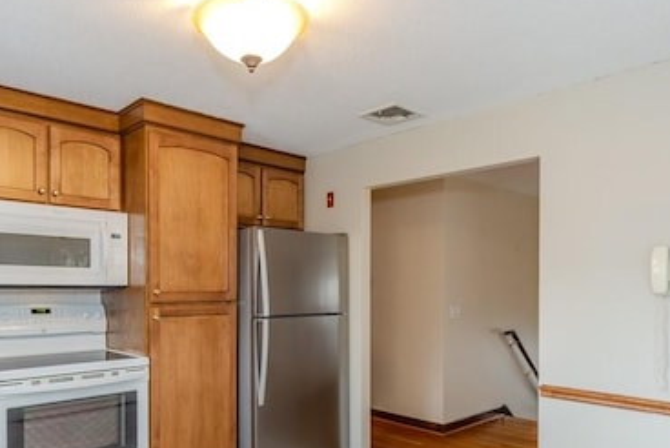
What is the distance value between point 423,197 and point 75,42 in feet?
11.3

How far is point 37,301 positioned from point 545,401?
2.80 meters

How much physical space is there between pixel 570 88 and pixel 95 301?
286 cm

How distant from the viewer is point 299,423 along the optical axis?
11.1 ft

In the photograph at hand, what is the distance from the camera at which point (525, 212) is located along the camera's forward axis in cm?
605

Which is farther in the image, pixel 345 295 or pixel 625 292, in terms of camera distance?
pixel 345 295

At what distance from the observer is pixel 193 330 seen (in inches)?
121

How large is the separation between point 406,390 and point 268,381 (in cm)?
210

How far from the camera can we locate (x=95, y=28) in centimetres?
209

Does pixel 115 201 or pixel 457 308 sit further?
pixel 457 308

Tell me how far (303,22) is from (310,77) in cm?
80

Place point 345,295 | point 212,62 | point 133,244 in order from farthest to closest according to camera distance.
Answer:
point 345,295 > point 133,244 > point 212,62

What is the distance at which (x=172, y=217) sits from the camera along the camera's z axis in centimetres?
303

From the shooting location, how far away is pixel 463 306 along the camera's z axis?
5.08 meters

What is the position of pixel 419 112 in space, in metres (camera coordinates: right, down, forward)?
(0.46, -0.62, 3.20)

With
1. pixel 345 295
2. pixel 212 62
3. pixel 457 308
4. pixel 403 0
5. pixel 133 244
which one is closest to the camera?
pixel 403 0

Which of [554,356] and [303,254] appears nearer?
[554,356]

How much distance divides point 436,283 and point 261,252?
211 cm

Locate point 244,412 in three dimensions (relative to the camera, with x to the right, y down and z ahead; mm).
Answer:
(-562, 1170, 3234)

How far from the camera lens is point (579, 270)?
9.09ft

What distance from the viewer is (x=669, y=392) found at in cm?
244

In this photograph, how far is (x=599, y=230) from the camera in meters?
2.72

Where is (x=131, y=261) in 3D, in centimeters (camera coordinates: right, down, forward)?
(-116, 21, 299)
